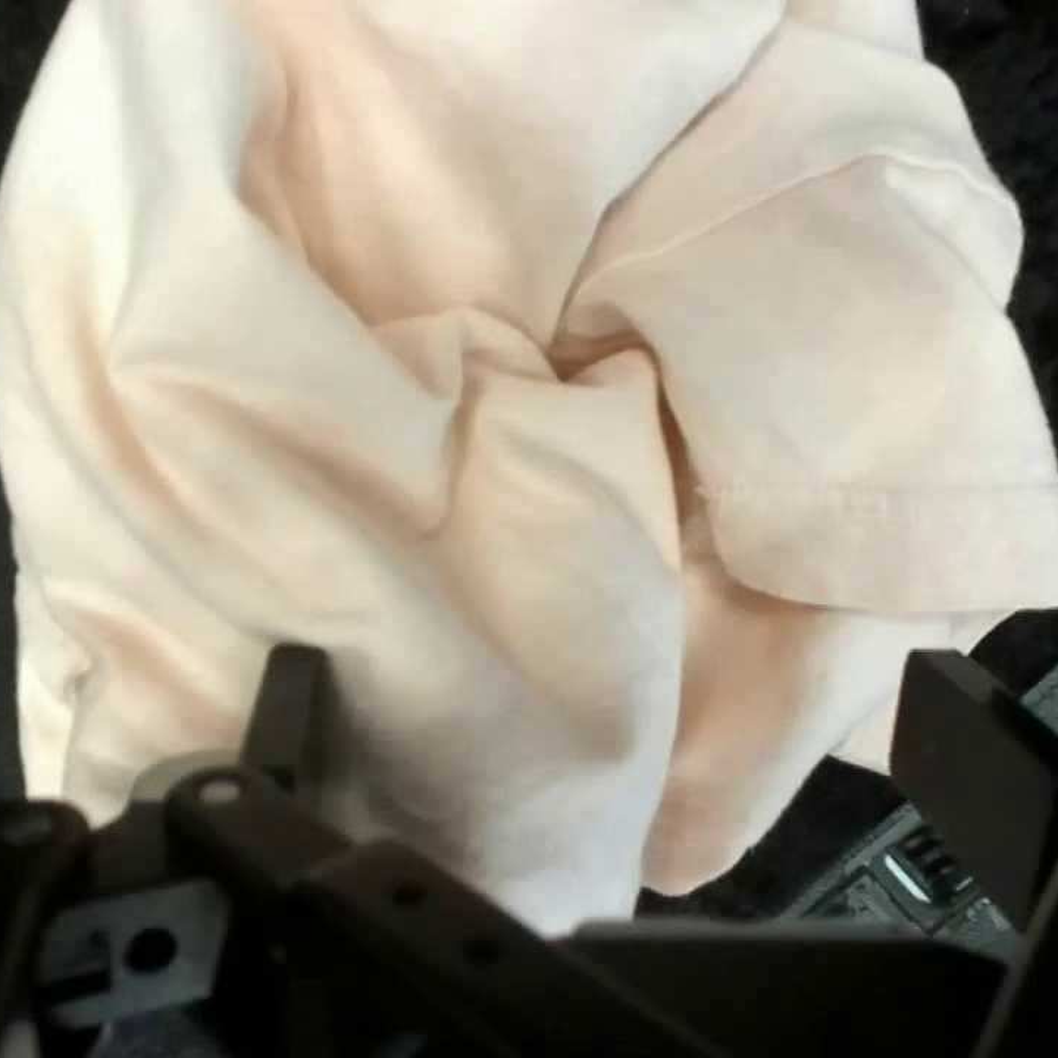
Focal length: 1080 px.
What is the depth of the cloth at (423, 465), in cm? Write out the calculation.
Physical span: about 16.9 cm
Edge pixels: (0, 465), (1055, 465)
Apparent span = 1055 - 0 = 1055 px
Depth = focal length * physical span / apparent span = 1080 * 16.9 / 1055 = 17.3 cm
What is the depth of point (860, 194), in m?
0.167
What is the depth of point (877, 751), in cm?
20.5
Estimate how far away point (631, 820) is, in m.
0.171
